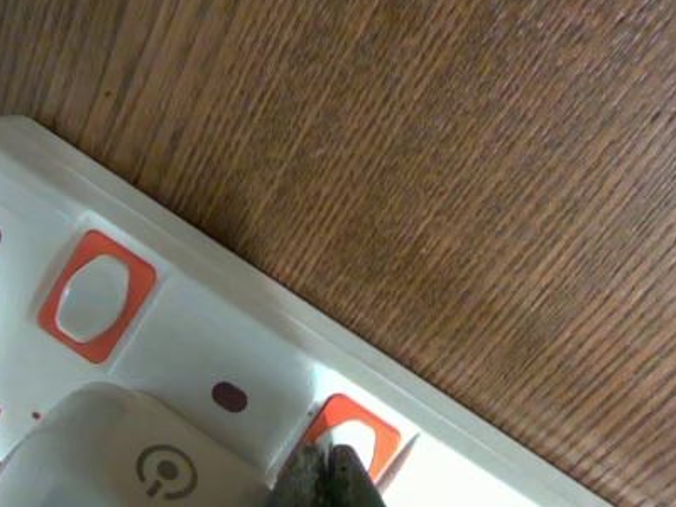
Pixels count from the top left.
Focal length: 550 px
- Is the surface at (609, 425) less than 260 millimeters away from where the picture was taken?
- yes
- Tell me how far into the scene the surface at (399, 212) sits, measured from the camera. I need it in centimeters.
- 11.1 centimeters
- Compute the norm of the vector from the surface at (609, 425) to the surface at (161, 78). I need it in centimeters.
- 11.8 centimeters
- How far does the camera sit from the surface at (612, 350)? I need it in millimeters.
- 110 millimeters
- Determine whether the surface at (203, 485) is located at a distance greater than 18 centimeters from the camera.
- no
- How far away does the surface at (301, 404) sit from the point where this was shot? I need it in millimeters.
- 100 millimeters
